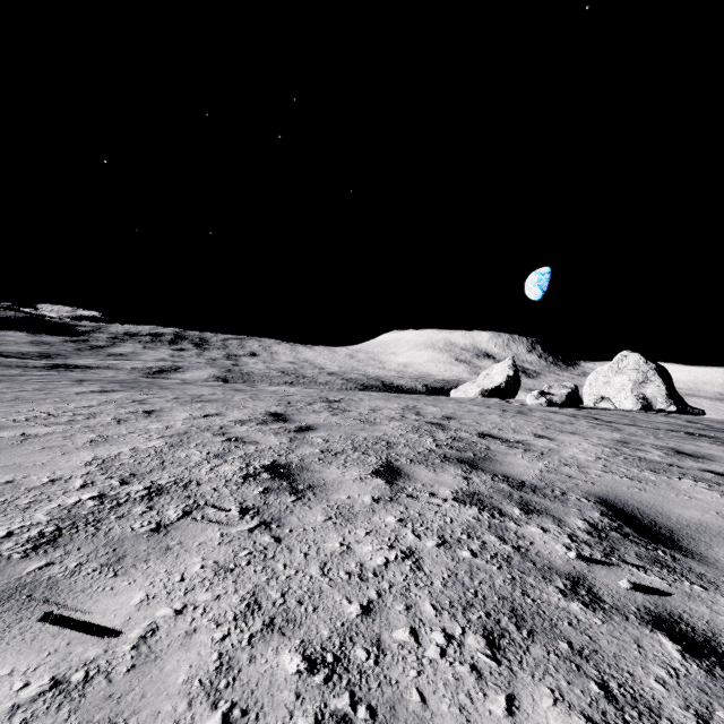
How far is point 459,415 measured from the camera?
9031 mm

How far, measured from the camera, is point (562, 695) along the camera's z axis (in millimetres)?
1178

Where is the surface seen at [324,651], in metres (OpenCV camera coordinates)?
(-0.14, 1.04, 1.31)

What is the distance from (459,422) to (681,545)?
5312 millimetres

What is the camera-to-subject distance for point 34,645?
1270 mm

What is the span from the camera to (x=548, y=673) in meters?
1.26

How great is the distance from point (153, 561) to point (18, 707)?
747 mm

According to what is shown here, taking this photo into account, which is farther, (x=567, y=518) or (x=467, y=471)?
(x=467, y=471)

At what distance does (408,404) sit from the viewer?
11.6 m

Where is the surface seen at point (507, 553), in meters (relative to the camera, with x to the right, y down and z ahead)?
(0.83, 1.09, 2.06)

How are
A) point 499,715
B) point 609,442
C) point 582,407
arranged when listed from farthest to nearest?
point 582,407
point 609,442
point 499,715

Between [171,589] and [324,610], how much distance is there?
69 centimetres

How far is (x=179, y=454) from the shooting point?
361cm

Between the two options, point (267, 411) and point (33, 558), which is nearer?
point (33, 558)

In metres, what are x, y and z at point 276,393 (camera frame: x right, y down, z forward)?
(-3.21, 1.17, 13.59)

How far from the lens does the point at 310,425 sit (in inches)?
231

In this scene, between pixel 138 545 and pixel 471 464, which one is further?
pixel 471 464

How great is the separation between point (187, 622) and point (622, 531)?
8.89 feet

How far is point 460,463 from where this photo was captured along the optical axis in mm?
4094

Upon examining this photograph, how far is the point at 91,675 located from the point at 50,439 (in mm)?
3744

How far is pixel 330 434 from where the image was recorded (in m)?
5.14

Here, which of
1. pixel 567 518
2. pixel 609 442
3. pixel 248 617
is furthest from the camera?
pixel 609 442

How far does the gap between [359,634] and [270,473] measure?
1965mm
